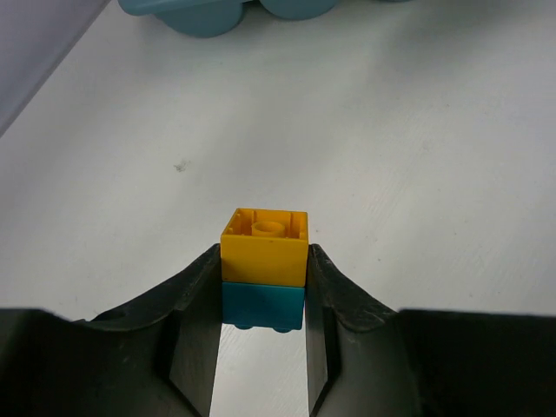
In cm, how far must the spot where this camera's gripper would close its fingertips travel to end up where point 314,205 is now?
22.0

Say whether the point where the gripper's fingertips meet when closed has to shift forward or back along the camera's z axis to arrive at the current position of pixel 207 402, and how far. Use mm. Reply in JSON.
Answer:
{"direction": "back", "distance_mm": 38}

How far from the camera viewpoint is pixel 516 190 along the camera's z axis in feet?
1.082

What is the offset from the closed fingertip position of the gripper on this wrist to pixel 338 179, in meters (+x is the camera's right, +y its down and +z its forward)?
(0.074, -0.054, 0.215)

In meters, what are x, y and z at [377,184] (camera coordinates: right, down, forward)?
(0.108, -0.031, 0.356)

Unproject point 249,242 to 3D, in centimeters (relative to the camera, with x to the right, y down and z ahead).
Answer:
(-0.9, 1.0, 12.0)

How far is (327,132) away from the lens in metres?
0.379

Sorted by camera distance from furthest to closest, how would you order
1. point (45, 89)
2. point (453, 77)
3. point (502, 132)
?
point (45, 89) > point (453, 77) > point (502, 132)

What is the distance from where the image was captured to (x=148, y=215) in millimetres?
396

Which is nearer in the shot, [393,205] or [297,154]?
[393,205]

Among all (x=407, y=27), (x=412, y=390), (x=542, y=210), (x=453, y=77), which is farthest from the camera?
(x=407, y=27)

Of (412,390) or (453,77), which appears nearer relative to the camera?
(412,390)

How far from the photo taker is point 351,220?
13.87 inches

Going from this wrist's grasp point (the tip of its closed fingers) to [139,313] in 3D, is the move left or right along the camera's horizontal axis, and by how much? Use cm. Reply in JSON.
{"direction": "left", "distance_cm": 2.4}

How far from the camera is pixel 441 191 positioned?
0.342 metres

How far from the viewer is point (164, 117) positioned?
42.3 centimetres

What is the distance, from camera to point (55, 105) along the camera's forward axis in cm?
46.0

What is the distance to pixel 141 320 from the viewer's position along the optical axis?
0.069 metres

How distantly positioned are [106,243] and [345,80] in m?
0.338

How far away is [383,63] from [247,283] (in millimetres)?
353

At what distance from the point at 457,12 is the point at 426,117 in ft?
0.446

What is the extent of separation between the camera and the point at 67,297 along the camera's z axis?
1.283 feet

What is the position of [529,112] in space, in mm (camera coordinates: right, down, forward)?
(262, -104, 344)

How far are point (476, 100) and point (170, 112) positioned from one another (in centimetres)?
35.1

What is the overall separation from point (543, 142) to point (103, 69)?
53.2 centimetres

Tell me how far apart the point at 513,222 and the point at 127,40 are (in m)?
0.518

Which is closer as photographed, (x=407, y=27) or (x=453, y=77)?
(x=453, y=77)
